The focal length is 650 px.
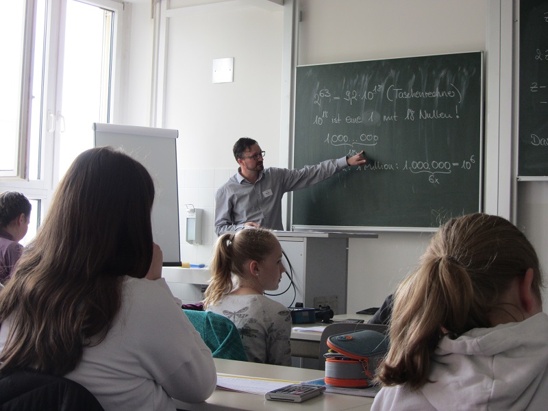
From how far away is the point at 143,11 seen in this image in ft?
19.2

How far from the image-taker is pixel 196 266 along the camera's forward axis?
529cm

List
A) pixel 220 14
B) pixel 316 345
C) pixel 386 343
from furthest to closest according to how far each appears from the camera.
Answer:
pixel 220 14
pixel 316 345
pixel 386 343

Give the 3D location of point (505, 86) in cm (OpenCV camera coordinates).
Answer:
(153, -79, 426)

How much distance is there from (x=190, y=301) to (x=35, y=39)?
8.15ft

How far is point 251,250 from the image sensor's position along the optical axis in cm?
258

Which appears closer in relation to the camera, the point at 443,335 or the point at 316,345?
the point at 443,335

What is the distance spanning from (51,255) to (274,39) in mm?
4133

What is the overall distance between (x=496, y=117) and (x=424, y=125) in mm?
503

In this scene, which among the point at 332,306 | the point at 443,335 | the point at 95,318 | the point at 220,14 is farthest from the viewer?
the point at 220,14

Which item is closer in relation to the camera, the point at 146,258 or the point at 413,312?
the point at 413,312

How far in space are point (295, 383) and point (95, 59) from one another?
4635mm

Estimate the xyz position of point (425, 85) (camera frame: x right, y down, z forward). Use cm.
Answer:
(107, -85, 457)

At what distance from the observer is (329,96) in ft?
16.2

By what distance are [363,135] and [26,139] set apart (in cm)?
239

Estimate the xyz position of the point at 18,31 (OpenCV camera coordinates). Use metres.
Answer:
(-1.86, -1.27, 4.70)

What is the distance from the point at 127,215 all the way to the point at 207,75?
4.28 metres

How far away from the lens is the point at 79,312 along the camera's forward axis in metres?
1.36

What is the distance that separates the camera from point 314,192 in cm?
495

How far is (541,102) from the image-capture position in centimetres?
415

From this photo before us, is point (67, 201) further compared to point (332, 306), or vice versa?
point (332, 306)

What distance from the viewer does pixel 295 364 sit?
3.31m

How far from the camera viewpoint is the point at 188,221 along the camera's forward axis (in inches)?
215
